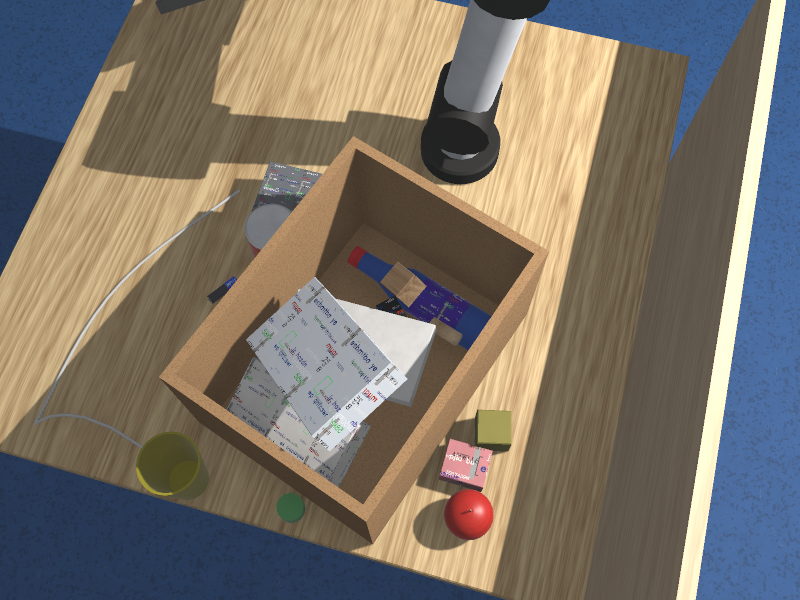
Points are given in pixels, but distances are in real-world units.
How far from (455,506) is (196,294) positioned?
499mm

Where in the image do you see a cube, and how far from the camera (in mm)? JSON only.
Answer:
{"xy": [403, 284], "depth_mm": 1147}

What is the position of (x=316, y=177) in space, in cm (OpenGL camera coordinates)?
(-12.6, 18.4, -133.7)

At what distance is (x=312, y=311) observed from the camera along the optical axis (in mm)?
1118

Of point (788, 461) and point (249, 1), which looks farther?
point (788, 461)

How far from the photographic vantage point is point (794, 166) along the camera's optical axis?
2.43 metres

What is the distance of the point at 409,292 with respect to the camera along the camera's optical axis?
1.16m

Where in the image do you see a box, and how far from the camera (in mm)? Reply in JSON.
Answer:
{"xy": [465, 465], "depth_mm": 1198}

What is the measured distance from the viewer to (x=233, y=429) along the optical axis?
103.3 cm

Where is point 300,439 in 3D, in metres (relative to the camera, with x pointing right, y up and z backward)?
(-0.128, -0.180, -1.145)

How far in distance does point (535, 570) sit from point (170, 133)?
873mm

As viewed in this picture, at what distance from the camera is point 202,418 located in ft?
3.83

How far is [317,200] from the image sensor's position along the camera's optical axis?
115.0cm

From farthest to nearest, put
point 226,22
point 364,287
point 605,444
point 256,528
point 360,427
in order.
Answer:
point 256,528, point 226,22, point 364,287, point 605,444, point 360,427

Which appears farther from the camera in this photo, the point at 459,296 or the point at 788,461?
the point at 788,461

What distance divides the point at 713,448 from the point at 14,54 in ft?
7.67

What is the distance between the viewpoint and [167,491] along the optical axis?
3.893 ft

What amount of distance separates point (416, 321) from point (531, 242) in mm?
181

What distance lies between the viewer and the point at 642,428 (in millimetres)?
1369
